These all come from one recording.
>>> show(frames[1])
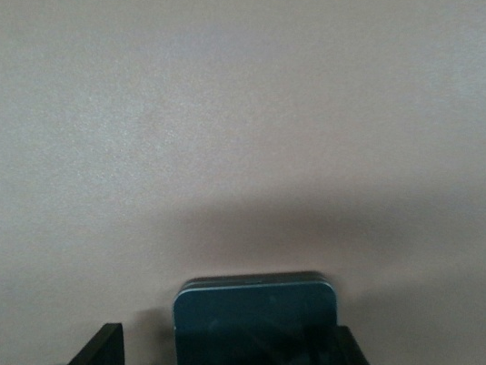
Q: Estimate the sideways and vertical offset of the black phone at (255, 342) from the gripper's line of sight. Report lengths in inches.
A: 0.5 inches right, then 0.0 inches down.
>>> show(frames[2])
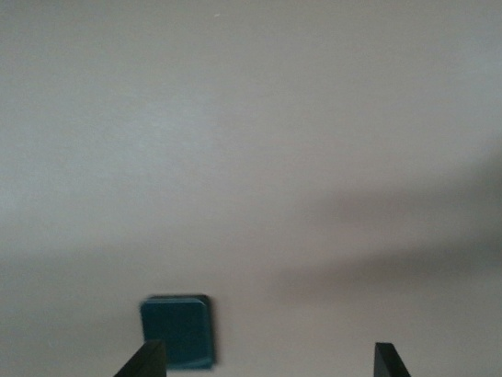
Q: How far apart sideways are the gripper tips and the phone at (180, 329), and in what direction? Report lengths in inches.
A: 4.4 inches left.
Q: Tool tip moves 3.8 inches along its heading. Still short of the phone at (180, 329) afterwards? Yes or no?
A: Yes.
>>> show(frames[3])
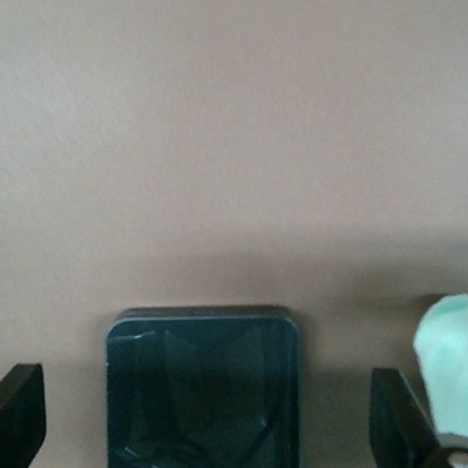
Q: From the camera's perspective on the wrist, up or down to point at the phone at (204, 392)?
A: Down.
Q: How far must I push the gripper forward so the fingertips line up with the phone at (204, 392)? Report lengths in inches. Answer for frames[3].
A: Approximately 1.5 inches.
